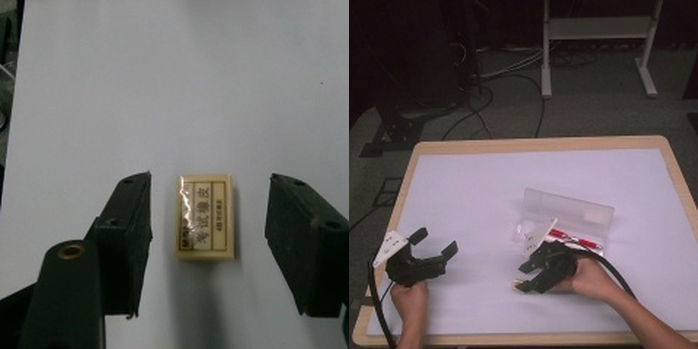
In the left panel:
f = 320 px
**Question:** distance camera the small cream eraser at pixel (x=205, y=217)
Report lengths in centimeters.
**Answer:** approx. 12.2 cm

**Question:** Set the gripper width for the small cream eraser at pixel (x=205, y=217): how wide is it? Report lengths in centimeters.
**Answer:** approx. 2.2 cm

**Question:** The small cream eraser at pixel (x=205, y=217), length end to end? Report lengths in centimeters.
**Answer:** approx. 3.3 cm

